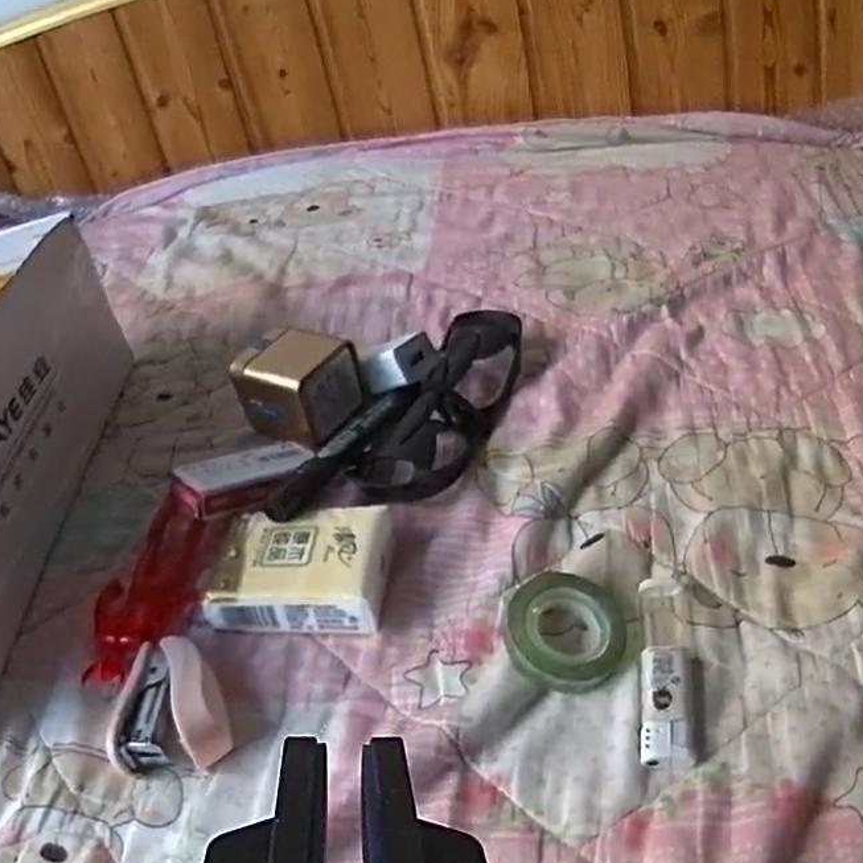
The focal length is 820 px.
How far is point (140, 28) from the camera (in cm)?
64.9
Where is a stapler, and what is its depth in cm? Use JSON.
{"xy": [144, 727], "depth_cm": 31.9}
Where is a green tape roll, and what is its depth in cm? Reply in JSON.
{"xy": [561, 635], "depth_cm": 31.5}
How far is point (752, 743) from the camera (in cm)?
26.3
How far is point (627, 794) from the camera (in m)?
0.265
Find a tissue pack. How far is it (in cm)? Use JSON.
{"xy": [303, 575], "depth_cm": 34.0}
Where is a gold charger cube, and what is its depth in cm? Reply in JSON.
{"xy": [283, 383], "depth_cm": 40.9}
